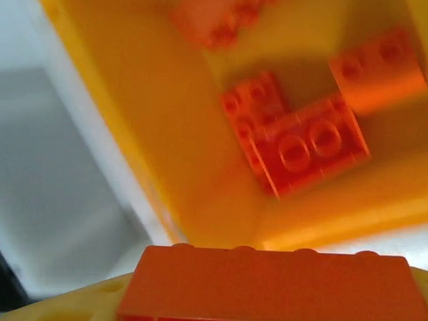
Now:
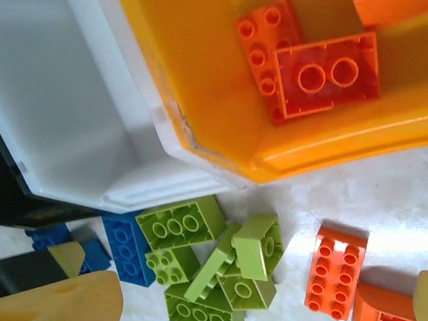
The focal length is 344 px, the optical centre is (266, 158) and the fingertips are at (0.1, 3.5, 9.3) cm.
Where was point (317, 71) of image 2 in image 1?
[300, 144]
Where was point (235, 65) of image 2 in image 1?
[224, 144]
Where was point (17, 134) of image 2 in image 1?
[11, 236]
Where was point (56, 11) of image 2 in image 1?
[44, 101]
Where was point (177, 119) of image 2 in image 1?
[172, 231]
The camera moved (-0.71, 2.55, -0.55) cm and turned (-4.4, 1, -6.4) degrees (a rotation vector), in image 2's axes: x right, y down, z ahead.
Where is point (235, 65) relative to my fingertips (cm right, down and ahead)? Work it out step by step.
Match in image 1: (224, 144)
Lens distortion: small
Corrected for the turn = (224, 144) rotated by (4.4, -1, 6.4) degrees = (221, 112)
Disparity in y = 112 - 65 = 47 px
Pixels from centre = 112 - 158 = -46 px
Depth = (focal length * move down - pixels from centre * move ahead) / disparity = (344 * 2.55 - (-46) * (-0.55)) / 47 = (877.2 - 25.3) / 47 = 851.9 / 47 = 18.1 cm
Right of the camera = (x - centre x) * depth / focal length = (235 - 266) * 18.1 / 344 = -1.6 cm
Down from the camera = (y - centre y) * depth / focal length = (65 - 158) * 18.1 / 344 = -4.9 cm
Offset = (right, down, depth) - fingertips = (-1.6, -4.9, 18.1) - (0.1, 3.5, 9.3) = (-1.7, -8.4, 8.8) cm
Is that point where the fingertips would close? no
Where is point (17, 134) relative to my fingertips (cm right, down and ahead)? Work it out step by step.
Match in image 1: (11, 236)
Lens distortion: small
Corrected for the turn = (11, 236) rotated by (4.4, -1, 6.4) degrees = (-1, 180)
Disparity in y = 180 - 134 = 46 px
Pixels from centre = 180 - 158 = 22 px
Depth = (focal length * move down - pixels from centre * move ahead) / disparity = (344 * 2.55 - 22 * (-0.55)) / 46 = (877.2 - (-12.1)) / 46 = 889.3 / 46 = 19.3 cm
Right of the camera = (x - centre x) * depth / focal length = (17 - 266) * 19.3 / 344 = -14.0 cm
Down from the camera = (y - centre y) * depth / focal length = (134 - 158) * 19.3 / 344 = -1.3 cm
Offset = (right, down, depth) - fingertips = (-14.0, -1.3, 19.3) - (0.1, 3.5, 9.3) = (-14.1, -4.8, 10.0) cm
Is that point where the fingertips would close? no
